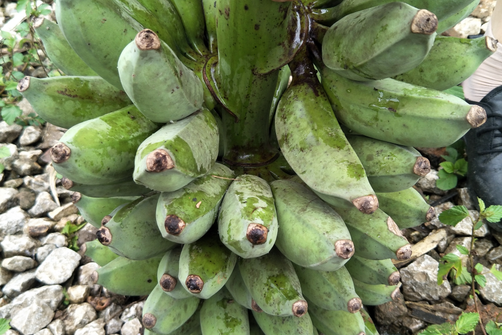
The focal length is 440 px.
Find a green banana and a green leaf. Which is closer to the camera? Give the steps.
Green banana: at (400, 111), depth ≈ 33.5 cm
Green leaf: at (453, 215), depth ≈ 55.2 cm
Compare the depths: 33.5 < 55.2
Closer to the camera: green banana
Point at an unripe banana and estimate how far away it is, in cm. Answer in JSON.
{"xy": [72, 98], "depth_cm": 36.9}
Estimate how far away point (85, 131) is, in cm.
32.2
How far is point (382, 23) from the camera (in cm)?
30.0
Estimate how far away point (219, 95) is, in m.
0.389
